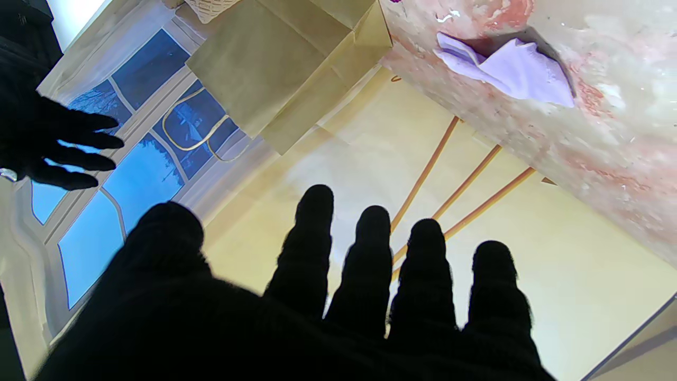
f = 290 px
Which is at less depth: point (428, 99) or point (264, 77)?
point (264, 77)
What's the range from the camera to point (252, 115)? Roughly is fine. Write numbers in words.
forty-three centimetres
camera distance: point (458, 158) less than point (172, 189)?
yes
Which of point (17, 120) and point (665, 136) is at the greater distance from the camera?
point (17, 120)
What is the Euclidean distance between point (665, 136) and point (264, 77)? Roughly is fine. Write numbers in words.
forty-four centimetres
